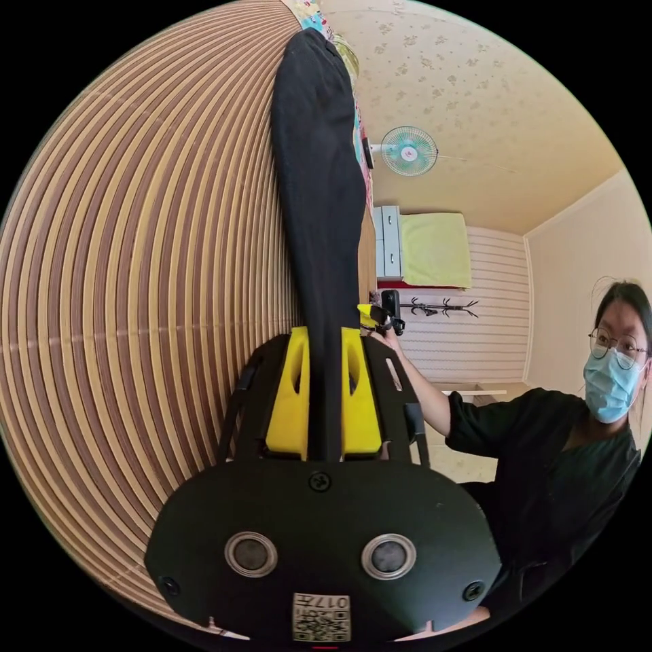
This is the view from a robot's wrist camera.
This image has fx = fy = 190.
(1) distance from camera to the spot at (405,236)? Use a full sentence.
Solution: The z-distance from the camera to the spot at (405,236) is 2.35 m.
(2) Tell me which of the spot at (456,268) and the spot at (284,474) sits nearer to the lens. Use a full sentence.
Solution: For the spot at (456,268) versus the spot at (284,474), closer to the camera is the spot at (284,474).
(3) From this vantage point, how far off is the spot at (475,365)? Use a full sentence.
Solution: The spot at (475,365) is at a depth of 2.42 m.
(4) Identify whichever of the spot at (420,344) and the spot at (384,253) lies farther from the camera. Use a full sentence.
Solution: Measured from the camera, the farther of the spot at (420,344) and the spot at (384,253) is the spot at (420,344).
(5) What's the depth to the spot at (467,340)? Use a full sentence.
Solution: The spot at (467,340) lies at roughly 2.45 m from the camera.
